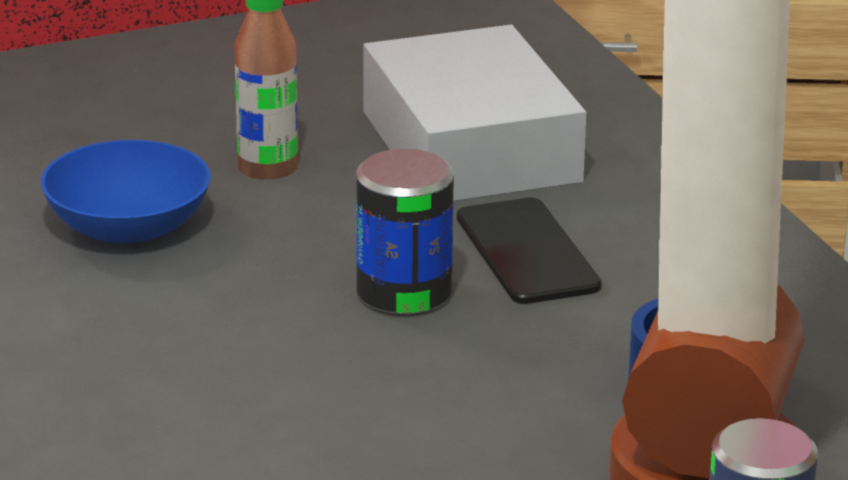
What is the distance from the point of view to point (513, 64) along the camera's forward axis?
91.49 inches

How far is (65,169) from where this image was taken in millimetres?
2218

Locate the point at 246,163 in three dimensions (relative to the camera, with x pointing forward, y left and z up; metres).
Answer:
(2.277, 0.149, 0.064)

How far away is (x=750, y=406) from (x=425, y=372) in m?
0.312

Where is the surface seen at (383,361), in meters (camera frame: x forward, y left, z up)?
(2.025, 0.030, -0.090)

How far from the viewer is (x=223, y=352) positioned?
2.034m

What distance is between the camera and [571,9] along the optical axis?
3198 millimetres

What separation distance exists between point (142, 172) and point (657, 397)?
608 millimetres

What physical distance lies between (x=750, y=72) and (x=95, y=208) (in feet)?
2.323

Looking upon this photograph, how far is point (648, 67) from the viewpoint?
127.21 inches

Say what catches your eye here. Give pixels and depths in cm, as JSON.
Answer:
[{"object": "bottle", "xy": [266, 93], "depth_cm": 223.9}, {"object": "box", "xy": [476, 109], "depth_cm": 224.7}]

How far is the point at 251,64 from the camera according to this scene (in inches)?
87.73

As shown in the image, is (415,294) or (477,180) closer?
(415,294)

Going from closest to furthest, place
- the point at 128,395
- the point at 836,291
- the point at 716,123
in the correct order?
the point at 716,123, the point at 128,395, the point at 836,291

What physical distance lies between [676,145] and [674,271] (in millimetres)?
92

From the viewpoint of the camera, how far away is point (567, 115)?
7.358 feet

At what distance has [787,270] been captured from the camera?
2152 mm
